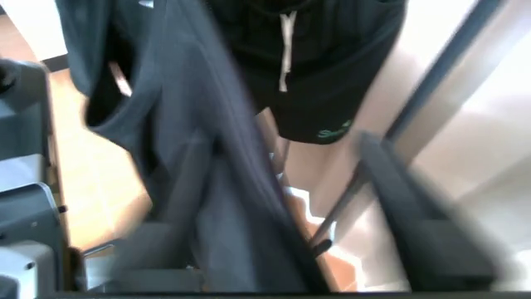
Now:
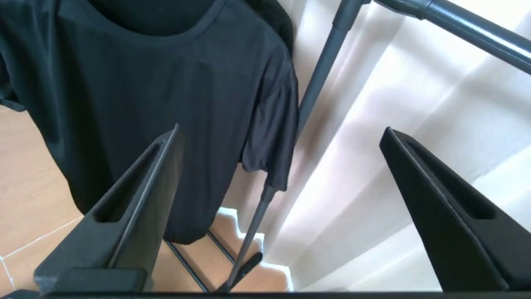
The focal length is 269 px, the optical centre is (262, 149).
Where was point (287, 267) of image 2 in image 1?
[359, 259]
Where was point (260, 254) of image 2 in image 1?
[330, 241]
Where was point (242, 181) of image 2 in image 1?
[318, 161]
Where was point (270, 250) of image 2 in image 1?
[341, 240]
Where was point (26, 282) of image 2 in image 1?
[124, 234]
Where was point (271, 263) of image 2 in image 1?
[342, 252]
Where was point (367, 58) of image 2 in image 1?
[517, 20]
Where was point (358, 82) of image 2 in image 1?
[492, 54]
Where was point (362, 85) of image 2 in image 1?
[499, 58]
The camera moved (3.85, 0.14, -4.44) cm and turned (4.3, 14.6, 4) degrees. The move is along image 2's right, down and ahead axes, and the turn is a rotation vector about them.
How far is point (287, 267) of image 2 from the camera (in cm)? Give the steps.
In image 1: (359, 259)
Lens distortion: small
Corrected for the turn = (359, 259) rotated by (-4.3, -14.6, -4) degrees = (296, 271)
Disparity in x = 296 - 287 = 9 px, too small to triangulate
Estimated depth ≈ 128.8 cm
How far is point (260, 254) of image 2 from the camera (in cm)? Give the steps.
In image 1: (330, 241)
Lens distortion: small
Corrected for the turn = (330, 241) rotated by (-4.3, -14.6, -4) degrees = (268, 258)
Disparity in x = 268 - 260 = 8 px, too small to triangulate
Estimated depth ≈ 125.1 cm
